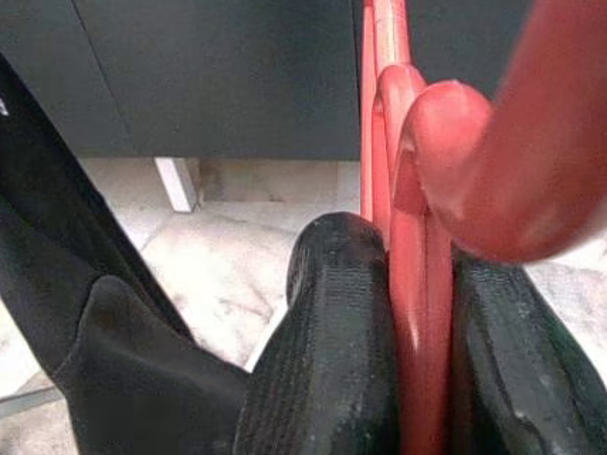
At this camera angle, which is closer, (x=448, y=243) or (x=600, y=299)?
(x=448, y=243)

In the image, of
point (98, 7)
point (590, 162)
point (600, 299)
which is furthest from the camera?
point (600, 299)

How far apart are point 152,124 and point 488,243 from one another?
0.910 m

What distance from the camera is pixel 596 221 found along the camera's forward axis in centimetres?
6.2

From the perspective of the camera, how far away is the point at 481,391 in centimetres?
6.1

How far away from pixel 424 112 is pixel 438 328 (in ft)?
0.087

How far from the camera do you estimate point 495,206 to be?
2.48 inches

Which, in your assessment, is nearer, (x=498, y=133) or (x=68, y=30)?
(x=498, y=133)

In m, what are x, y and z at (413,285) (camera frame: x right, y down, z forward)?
(0.014, 0.007, 0.070)

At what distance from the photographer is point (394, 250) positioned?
73 millimetres

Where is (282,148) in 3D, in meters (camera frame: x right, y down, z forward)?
(-0.031, -0.126, 0.916)

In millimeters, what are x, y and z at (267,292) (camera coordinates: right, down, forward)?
(-60, 114, 1028)

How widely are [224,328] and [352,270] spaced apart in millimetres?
946

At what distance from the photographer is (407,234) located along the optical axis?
0.072 meters

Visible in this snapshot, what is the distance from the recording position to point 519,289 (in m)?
0.068

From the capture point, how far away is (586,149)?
5.5 cm

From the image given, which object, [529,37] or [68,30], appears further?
[68,30]

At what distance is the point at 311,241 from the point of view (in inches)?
3.10

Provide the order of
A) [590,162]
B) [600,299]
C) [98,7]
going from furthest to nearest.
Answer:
[600,299] → [98,7] → [590,162]

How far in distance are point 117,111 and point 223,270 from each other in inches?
13.27

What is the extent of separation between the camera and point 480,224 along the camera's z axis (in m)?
0.064

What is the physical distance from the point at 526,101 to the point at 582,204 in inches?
0.50
